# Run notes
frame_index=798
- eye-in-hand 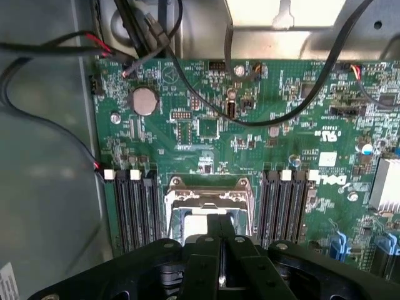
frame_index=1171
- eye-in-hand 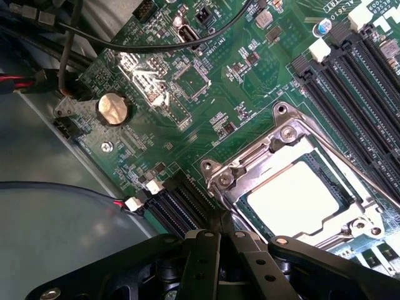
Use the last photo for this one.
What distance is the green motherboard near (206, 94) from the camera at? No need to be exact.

147 mm

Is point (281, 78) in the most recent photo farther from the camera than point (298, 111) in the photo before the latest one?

no

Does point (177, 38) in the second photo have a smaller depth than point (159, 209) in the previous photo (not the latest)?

yes

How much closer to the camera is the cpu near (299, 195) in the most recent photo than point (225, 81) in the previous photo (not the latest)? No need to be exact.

37 mm

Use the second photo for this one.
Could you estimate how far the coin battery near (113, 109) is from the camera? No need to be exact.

156 mm

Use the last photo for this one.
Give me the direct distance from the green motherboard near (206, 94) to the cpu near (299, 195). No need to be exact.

82 mm

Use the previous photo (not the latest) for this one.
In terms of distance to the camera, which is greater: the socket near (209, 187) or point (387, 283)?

the socket near (209, 187)

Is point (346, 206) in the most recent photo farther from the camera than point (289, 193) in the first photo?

no

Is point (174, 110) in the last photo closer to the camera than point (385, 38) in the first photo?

yes

